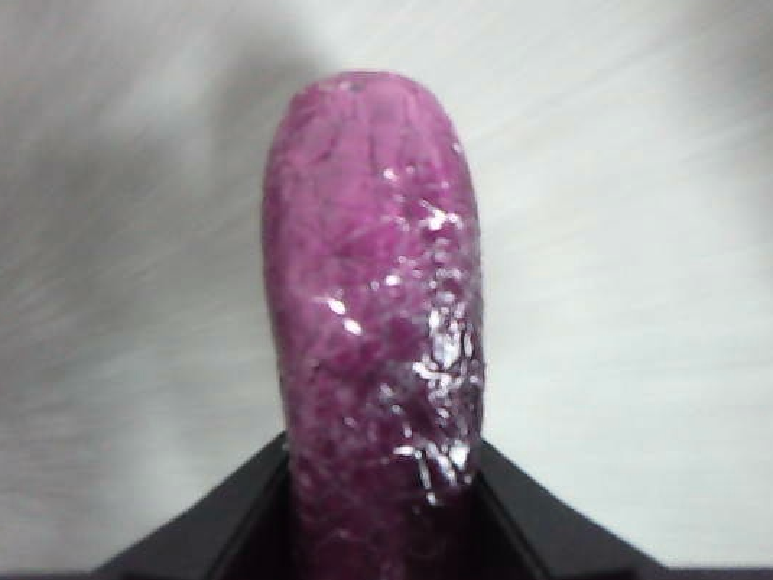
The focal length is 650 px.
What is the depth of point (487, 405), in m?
0.19
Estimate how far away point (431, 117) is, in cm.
9.5
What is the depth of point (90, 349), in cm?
16.9
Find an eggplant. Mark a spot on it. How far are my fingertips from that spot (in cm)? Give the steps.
Where the fingertips would meet: at (376, 445), depth ≈ 13.3 cm
Eggplant: at (374, 356), depth ≈ 8.9 cm
Ahead = object depth − fingertip depth = 8.9 − 13.3 = -4.4 cm
Right of the fingertips ≈ 0.0 cm
Down from the fingertips ≈ -2.1 cm
Distance = √(ahead² + right² + down²) = √((-4.4)² + 0.0² + (-2.1)²) = 4.9 cm
